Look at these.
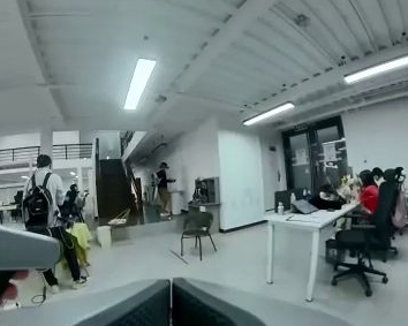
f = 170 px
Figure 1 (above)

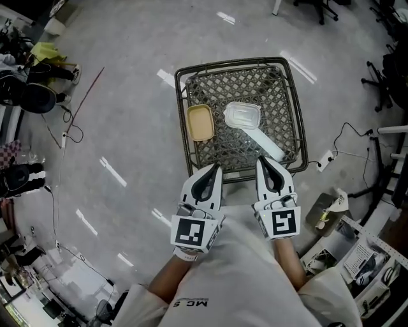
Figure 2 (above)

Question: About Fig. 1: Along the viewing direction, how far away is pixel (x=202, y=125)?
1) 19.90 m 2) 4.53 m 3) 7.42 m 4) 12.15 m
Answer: 2) 4.53 m

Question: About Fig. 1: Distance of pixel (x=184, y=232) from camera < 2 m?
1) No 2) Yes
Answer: 1) No

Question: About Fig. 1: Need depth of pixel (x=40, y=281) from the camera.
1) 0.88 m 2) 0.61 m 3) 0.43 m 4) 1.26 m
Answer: 4) 1.26 m

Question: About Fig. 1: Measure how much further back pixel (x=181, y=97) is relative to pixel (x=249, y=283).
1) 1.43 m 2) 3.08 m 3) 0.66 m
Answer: 1) 1.43 m

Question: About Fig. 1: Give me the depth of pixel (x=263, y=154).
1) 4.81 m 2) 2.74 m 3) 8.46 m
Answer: 1) 4.81 m

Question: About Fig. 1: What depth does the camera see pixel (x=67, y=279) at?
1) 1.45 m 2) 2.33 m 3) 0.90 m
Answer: 1) 1.45 m

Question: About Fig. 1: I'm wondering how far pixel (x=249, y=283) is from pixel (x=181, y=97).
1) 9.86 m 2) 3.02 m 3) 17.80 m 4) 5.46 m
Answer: 2) 3.02 m

